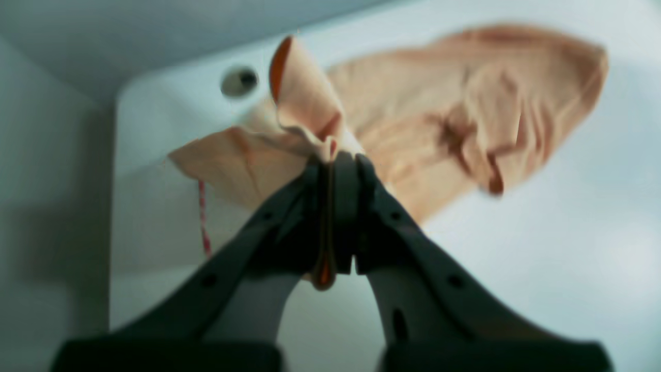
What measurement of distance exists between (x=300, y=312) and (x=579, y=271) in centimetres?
32.3

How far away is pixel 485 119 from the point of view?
0.375m

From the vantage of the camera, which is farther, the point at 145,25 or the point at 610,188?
the point at 145,25

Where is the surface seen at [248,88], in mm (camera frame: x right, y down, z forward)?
(-143, -165, 460)

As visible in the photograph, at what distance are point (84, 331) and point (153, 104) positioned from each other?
390 millimetres

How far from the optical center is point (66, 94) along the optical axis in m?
0.529

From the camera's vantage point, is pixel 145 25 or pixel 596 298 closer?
pixel 596 298

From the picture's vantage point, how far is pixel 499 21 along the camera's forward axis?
1.349ft

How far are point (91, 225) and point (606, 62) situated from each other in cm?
84.7

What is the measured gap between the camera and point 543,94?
37.2cm

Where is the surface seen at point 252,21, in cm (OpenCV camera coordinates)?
(-14.9, -29.7, 49.6)

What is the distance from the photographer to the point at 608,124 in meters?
0.345

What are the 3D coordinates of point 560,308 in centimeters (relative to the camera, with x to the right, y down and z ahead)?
(24.5, 13.1, 30.4)

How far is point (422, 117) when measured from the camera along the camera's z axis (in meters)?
0.391

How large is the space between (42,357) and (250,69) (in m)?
0.537

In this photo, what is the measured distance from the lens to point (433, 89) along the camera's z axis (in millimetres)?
401

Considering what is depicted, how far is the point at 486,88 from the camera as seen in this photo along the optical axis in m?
0.388

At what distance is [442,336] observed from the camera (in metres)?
0.057

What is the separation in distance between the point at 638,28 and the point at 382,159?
390 mm

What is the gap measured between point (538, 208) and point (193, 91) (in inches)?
21.41

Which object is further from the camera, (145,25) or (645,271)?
(145,25)
